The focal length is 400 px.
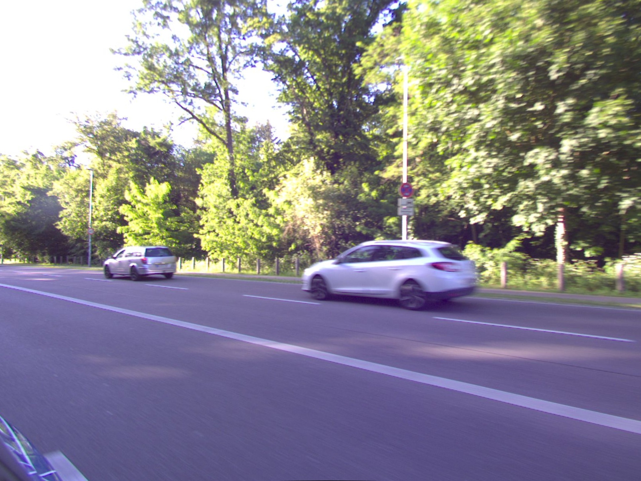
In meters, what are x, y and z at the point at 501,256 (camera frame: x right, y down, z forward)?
(3.49, 0.30, 7.59)

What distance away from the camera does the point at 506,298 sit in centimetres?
729

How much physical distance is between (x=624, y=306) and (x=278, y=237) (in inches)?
791

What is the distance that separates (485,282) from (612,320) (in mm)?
2200

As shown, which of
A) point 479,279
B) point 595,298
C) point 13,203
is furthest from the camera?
point 13,203

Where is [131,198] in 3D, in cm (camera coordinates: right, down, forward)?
(-1454, -314, 3129)

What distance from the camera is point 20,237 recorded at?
4420cm

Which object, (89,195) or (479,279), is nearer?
(479,279)

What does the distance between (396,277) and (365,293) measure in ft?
3.03

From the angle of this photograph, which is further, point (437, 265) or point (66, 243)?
point (66, 243)

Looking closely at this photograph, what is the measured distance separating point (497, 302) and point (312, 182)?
609 inches

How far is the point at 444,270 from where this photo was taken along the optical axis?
7890 millimetres

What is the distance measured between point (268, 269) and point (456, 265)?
18798 mm

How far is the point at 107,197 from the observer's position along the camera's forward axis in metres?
37.3

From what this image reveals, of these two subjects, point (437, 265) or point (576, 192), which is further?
point (576, 192)

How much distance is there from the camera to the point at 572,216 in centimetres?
1485

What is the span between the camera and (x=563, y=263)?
1243cm

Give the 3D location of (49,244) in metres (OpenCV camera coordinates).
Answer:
(-28.89, 0.41, 43.48)

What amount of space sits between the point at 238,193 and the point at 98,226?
51.6 feet

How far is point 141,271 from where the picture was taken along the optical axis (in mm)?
16538

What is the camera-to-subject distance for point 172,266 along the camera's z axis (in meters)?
16.1

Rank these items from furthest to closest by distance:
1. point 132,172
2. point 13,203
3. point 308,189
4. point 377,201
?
point 13,203 → point 132,172 → point 377,201 → point 308,189

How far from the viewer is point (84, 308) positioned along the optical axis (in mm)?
10029
